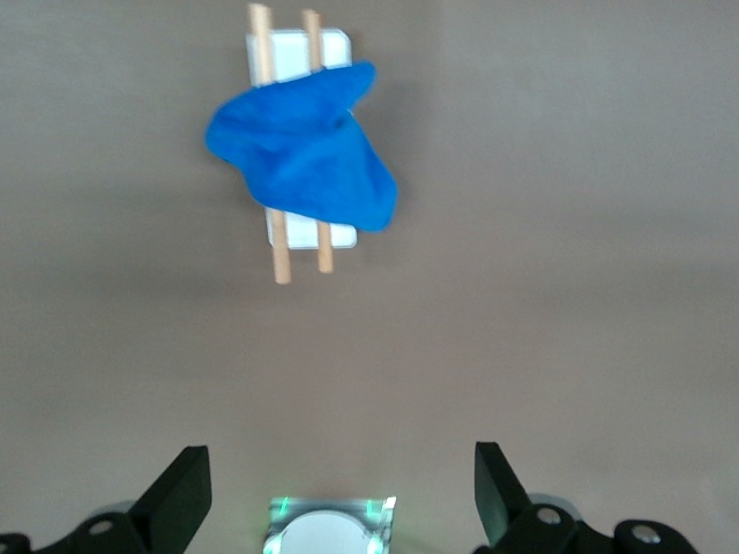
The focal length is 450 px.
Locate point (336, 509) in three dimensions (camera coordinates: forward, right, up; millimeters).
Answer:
(703, -58, -360)

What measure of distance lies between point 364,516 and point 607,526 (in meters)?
0.41

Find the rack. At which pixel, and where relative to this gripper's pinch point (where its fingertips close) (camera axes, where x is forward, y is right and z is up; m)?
(281, 248), offset (0.262, -0.077, 0.094)

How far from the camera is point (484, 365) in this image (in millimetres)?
628

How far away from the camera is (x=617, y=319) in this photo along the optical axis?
0.61 m

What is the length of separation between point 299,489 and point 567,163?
23.59 inches

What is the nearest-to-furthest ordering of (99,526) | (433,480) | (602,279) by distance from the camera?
(99,526), (602,279), (433,480)

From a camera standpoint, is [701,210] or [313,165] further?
[701,210]

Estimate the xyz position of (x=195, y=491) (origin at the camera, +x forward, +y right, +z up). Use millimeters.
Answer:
(138, -55, -65)

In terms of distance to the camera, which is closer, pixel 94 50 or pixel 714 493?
pixel 94 50

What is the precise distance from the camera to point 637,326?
2.029ft

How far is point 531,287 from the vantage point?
0.59 meters

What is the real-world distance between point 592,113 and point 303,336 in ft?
1.48

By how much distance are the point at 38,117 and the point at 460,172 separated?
48.3 cm

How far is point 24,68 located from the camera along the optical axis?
1.573 feet

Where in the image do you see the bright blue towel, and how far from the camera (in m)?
[306,144], 0.392 m

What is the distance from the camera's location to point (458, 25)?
48.5 cm

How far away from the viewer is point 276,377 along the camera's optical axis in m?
0.62

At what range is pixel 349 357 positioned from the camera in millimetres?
614
